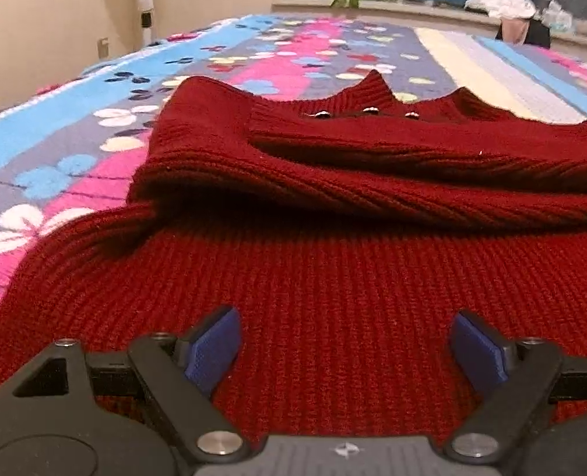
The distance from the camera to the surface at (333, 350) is 5.9 inches.
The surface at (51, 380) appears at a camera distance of 3.4 inches.
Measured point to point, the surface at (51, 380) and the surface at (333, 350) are 3.8 inches apart.
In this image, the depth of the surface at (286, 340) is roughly 6.1 inches.
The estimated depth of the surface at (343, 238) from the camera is 8.1 inches.
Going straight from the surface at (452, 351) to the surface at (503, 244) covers 3.5 inches.
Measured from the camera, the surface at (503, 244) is 8.0 inches away.
